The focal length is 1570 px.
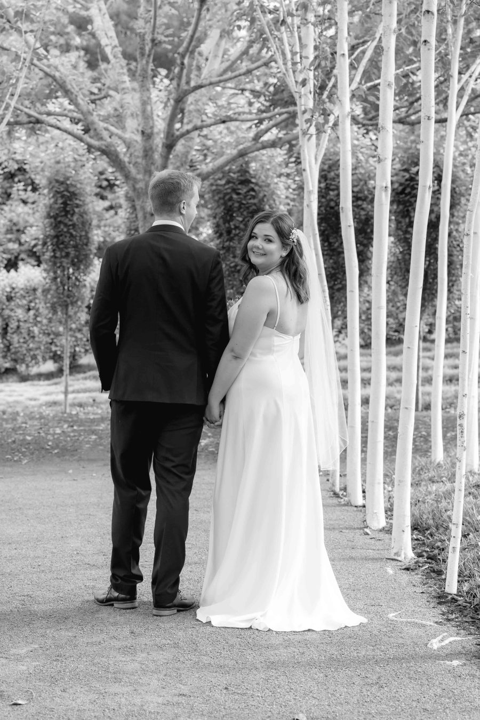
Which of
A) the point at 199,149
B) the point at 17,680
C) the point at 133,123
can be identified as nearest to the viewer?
the point at 17,680

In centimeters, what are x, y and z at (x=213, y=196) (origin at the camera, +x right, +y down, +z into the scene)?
(-41, -252, 2409)

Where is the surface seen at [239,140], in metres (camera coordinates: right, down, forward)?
(0.00, -3.45, 24.64)

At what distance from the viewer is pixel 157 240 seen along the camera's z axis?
7496 mm

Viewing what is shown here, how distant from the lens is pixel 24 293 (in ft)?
108

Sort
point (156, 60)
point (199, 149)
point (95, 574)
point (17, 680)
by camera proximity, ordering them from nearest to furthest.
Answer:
point (17, 680), point (95, 574), point (199, 149), point (156, 60)

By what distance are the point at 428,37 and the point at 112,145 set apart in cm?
1266

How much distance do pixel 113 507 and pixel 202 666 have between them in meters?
1.64

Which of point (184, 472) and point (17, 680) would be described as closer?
point (17, 680)

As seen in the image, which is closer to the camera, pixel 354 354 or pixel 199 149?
pixel 354 354

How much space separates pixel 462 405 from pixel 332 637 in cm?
187

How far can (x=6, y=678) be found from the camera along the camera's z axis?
6.00 metres

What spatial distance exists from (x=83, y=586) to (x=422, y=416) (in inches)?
617

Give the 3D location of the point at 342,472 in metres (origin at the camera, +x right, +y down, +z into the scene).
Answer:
(1.16, 1.28, 17.70)

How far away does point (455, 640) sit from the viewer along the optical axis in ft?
23.0

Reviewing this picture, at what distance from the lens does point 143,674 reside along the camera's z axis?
607 centimetres

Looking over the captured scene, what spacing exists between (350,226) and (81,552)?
3.59 m

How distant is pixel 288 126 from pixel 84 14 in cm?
425

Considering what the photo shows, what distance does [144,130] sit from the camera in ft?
68.6

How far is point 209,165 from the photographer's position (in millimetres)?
21969

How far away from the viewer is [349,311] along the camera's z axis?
1319 centimetres

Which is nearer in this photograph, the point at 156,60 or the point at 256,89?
the point at 256,89

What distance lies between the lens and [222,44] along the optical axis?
23.4 m
